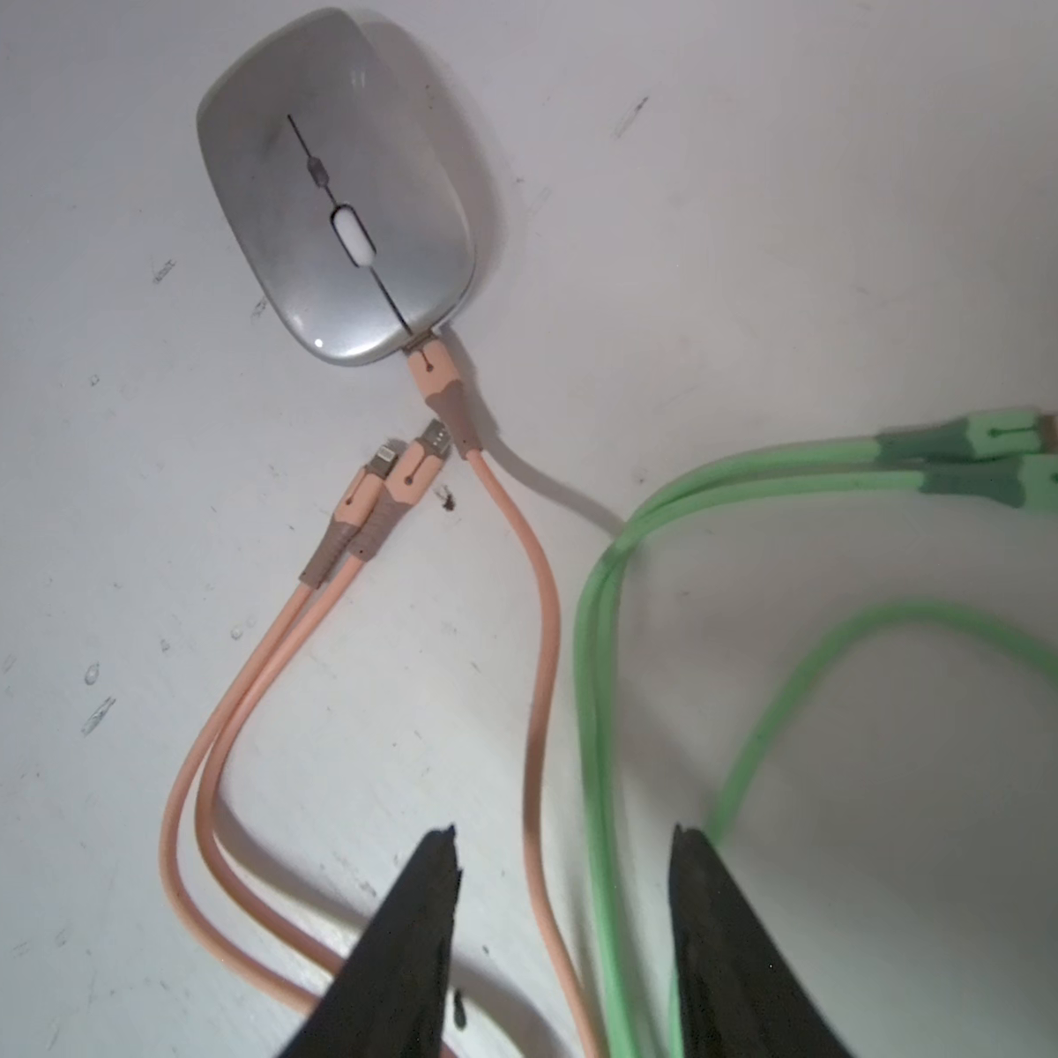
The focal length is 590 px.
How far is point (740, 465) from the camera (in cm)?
13.8
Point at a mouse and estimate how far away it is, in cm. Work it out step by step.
Position in the image: (340, 204)
Edge pixels: (237, 239), (432, 144)
Span in the image = sqrt((432 - 237)^2 + (239 - 144)^2) = 217 px
Physical span: about 5.6 cm
Depth = focal length * physical span / span in the image = 590 * 5.6 / 217 = 15.2 cm
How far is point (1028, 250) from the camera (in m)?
0.136
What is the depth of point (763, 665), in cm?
13.0
